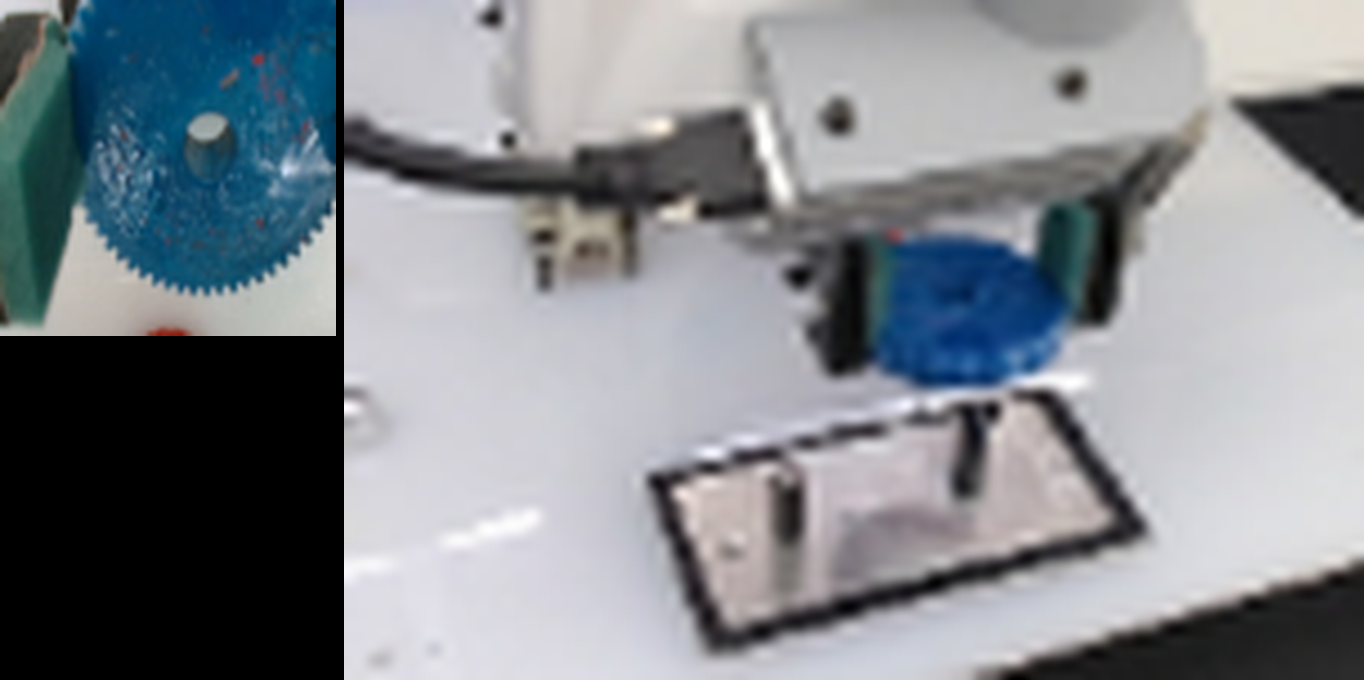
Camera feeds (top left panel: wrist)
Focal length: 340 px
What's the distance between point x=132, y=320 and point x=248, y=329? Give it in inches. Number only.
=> 6.2
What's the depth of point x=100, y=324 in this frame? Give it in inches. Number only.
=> 16.7
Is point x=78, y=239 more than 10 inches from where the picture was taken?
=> Yes.
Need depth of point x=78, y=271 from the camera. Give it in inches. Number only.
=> 15.6
